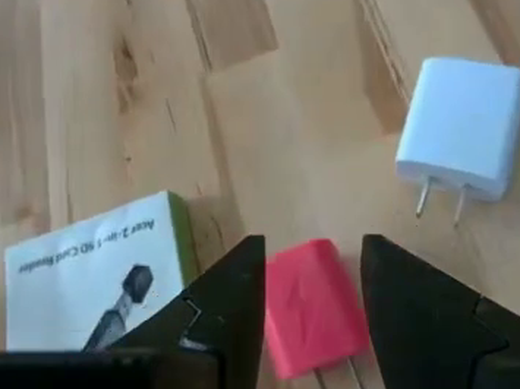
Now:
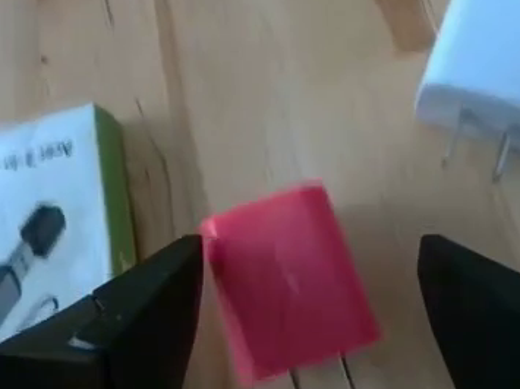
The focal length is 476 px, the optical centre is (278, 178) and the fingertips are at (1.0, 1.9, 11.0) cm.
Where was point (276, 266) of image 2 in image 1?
[299, 297]
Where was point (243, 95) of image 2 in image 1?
[273, 174]
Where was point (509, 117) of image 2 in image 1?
[461, 179]
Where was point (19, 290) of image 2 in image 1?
[124, 327]
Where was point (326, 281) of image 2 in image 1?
[333, 307]
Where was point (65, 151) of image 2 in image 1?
[148, 225]
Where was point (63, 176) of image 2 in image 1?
[149, 243]
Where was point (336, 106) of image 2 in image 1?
[340, 176]
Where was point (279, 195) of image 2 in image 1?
[297, 247]
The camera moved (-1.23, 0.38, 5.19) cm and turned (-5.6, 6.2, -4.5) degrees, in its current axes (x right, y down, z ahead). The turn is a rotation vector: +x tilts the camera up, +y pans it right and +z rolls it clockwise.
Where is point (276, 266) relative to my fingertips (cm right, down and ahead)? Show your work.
In image 1: (299, 297)
Lens distortion: small
Without the rotation = (299, 297) rotated by (5.6, -6.2, 4.5) degrees = (240, 248)
Disparity in x = 240 − 276 = -36 px
Pixels from centre = 240 − 278 = -38 px
Depth = (focal length × move right − pixels from centre × move ahead) ÷ disparity = (476 × (-1.23) − (-38) × 5.19) ÷ (-36) = (-585.48 − (-197.22)) ÷ (-36) = -388.26 ÷ (-36) = 10.8 cm
Right of the camera = (x − centre x) × depth ÷ focal length = (276 − 278) × 10.8 ÷ 476 = 0.0 cm
Down from the camera = (y − centre y) × depth ÷ focal length = (266 − 178) × 10.8 ÷ 476 = 2.0 cm
Offset = (right, down, depth) − fingertips = (0.0, 2.0, 10.8) − (1.0, 1.9, 11.0) = (-1.0, 0.1, -0.2) cm
Between the fingers? yes
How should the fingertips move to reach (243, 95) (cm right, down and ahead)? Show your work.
In image 1: (273, 174)
Lens distortion: small
Without the rotation = (273, 174) rotated by (5.6, -6.2, 4.5) degrees = (223, 125)
Disparity in y = 125 − 95 = 30 px
Pixels from centre = 125 − 178 = -53 px
Depth = (focal length × move down − pixels from centre × move ahead) ÷ disparity = (476 × 0.38 − (-53) × 5.19) ÷ 30 = (180.88 − (-275.07)) ÷ 30 = 455.95 ÷ 30 = 15.2 cm
Right of the camera = (x − centre x) × depth ÷ focal length = (243 − 278) × 15.2 ÷ 476 = -1.1 cm
Down from the camera = (y − centre y) × depth ÷ focal length = (95 − 178) × 15.2 ÷ 476 = -2.7 cm
Offset = (right, down, depth) − fingertips = (-1.1, -2.7, 15.2) − (1.0, 1.9, 11.0) = (-2.1, -4.6, 4.2) cm
Between the fingers? no
